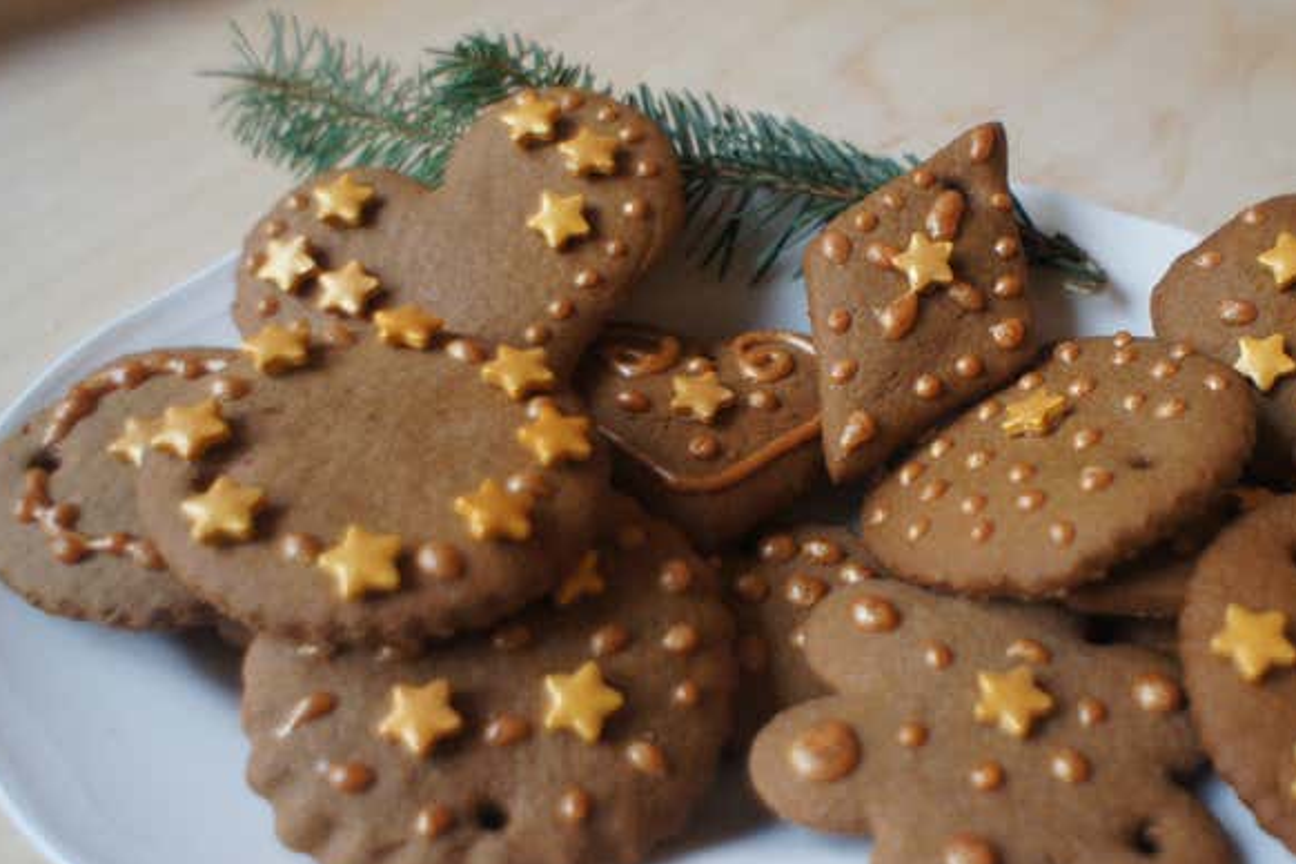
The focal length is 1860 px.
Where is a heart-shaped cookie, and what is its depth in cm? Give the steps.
Pixel: (479, 228)
Edges: (239, 286), (680, 183)
Size in pixels = √((680 − 239)² + (286 − 183)²) = 453 px
Physical size ≈ 7.1 cm
Depth = focal length × physical size ÷ size in pixels = 1860 × 7.1 ÷ 453 = 29.2 cm
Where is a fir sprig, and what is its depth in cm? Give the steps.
Pixel: (482, 70)
Edges: (228, 70), (1096, 263)
Size in pixels = √((1096 − 228)² + (263 − 70)²) = 889 px
Physical size ≈ 15.0 cm
Depth = focal length × physical size ÷ size in pixels = 1860 × 15.0 ÷ 889 = 31.4 cm
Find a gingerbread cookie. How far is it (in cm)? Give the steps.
Pixel: (506, 731)
Edges: (275, 807), (729, 660)
Size in pixels = √((729 − 275)² + (807 − 660)²) = 477 px
Physical size ≈ 6.4 cm
Depth = focal length × physical size ÷ size in pixels = 1860 × 6.4 ÷ 477 = 25.0 cm
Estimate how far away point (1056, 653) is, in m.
0.257
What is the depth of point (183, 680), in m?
0.265
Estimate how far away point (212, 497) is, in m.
0.246
